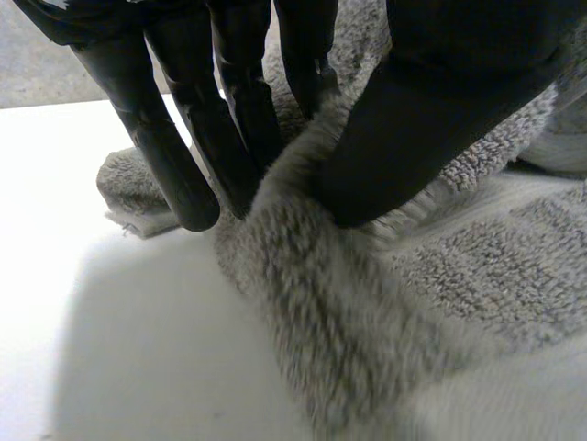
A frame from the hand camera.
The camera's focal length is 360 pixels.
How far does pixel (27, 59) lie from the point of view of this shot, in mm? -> 512 mm
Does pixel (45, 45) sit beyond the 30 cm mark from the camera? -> Yep
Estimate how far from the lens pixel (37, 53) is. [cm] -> 51.5 cm
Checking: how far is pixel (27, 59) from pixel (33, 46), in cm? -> 2.1 cm
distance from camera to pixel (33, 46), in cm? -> 51.0 cm
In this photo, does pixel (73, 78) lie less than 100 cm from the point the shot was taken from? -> Yep
